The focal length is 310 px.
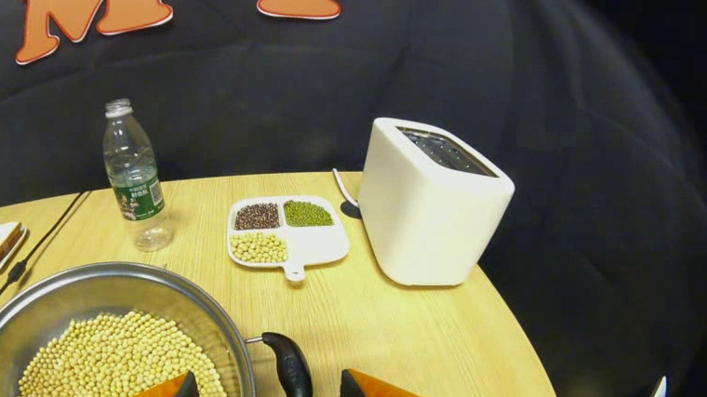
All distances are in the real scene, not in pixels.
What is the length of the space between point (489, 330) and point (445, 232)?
0.147 m

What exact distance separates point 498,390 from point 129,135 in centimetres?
49.9

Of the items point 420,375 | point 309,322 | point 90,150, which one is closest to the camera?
point 420,375

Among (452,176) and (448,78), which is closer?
(452,176)

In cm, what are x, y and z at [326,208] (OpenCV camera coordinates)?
(-3.9, 1.7, 44.1)

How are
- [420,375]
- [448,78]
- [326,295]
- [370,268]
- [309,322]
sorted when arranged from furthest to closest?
[448,78]
[370,268]
[326,295]
[309,322]
[420,375]

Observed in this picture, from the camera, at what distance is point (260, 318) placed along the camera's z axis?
0.863ft

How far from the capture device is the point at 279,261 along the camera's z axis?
324 mm

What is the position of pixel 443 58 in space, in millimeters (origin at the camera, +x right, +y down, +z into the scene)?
(229, -365, 592)

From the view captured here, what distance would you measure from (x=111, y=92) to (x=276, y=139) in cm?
35.2

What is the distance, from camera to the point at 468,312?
315mm

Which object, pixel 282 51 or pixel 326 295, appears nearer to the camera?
pixel 326 295

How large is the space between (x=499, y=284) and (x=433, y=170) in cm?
55.8

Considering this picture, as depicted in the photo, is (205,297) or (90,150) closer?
(205,297)

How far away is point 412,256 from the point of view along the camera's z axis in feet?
1.003

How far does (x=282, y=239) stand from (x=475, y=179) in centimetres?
24.0

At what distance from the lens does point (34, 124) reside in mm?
325

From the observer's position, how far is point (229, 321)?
0.572 feet

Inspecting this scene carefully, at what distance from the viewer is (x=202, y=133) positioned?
516 mm

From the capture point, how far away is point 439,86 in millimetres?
627

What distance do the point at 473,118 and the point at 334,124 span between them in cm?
36.2

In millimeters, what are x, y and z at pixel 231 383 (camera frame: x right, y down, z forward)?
(-81, 152, 163)

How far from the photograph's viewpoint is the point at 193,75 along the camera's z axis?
44.8cm
